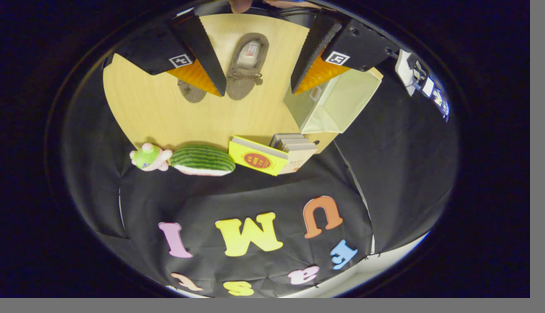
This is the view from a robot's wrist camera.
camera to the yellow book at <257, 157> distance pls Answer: Approx. 60.7 centimeters
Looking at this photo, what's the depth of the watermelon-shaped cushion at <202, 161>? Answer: Approx. 52.1 centimeters
